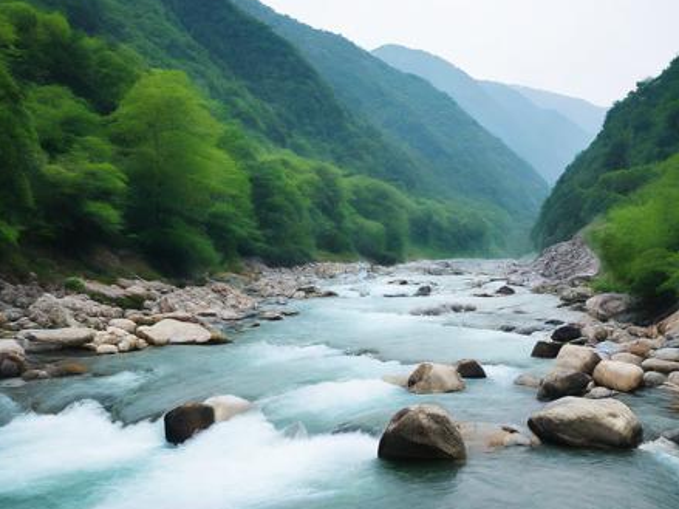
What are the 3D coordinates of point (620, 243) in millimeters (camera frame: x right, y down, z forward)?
(13528, -520, 29865)

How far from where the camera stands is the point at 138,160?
1565 inches

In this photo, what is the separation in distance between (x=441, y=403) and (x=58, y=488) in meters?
7.96

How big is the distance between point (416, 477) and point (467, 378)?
7.49 m

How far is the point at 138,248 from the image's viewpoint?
39786 millimetres

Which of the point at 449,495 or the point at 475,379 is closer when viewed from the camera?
the point at 449,495

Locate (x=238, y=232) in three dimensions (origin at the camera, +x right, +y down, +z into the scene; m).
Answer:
(-7.84, -1.70, 50.82)

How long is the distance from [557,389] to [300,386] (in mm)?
6624

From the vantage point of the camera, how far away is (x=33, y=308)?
81.2ft

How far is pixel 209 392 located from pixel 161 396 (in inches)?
47.3

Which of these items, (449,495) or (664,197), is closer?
(449,495)

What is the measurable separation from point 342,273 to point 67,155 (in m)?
40.4

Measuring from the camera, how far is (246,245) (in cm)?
5920

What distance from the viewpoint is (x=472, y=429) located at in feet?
40.8

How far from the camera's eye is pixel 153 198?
4083 centimetres

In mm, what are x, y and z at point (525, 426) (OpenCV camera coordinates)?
(3701, 3424, 12519)

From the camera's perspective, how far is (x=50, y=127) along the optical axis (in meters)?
36.5

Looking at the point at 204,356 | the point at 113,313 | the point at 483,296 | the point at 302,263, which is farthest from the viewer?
the point at 302,263

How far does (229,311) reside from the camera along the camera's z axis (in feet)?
108

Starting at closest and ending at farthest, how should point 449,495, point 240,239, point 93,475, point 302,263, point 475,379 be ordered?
1. point 449,495
2. point 93,475
3. point 475,379
4. point 240,239
5. point 302,263

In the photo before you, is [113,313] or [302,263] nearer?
[113,313]

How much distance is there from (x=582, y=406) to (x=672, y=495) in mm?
2625

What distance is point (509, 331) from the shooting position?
2672cm
